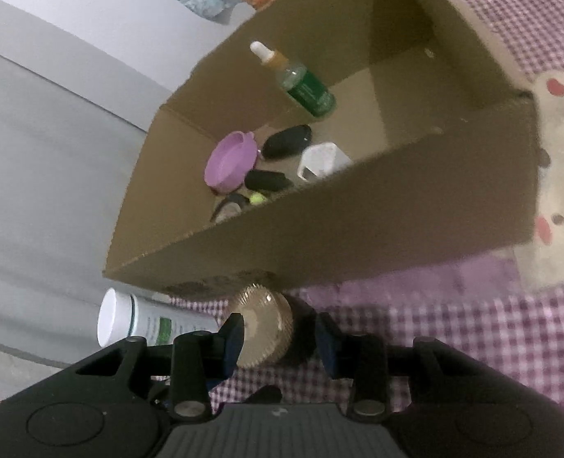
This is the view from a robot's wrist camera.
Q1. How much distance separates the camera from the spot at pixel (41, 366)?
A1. roughly 24.6 in

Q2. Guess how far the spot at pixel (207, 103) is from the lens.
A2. roughly 12.7 in

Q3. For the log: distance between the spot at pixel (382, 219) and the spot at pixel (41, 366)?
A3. roughly 38.9 in

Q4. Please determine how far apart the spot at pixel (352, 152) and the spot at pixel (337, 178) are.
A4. roughly 6.0 in

